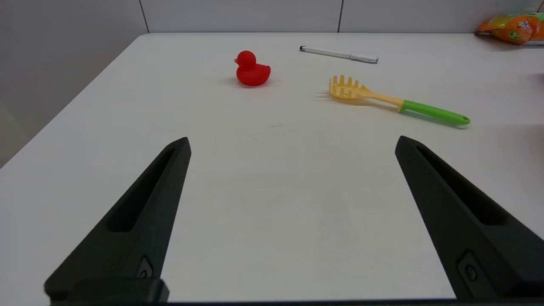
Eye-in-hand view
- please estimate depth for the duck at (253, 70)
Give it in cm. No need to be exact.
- Looks like 39 cm.
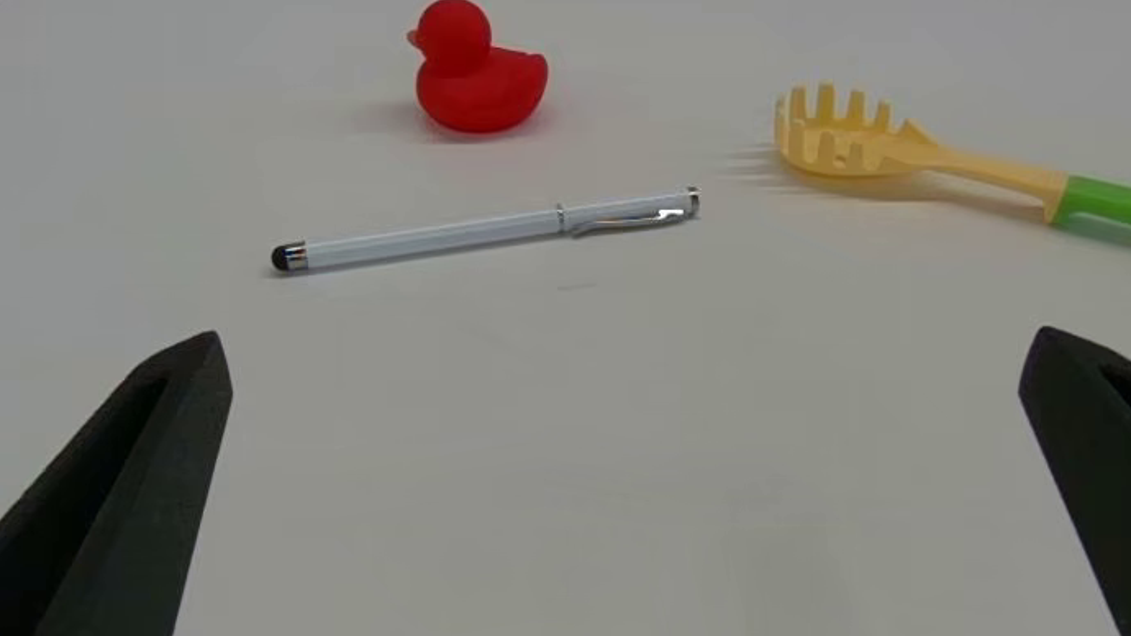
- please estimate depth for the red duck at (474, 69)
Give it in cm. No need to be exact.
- Looks like 39 cm.
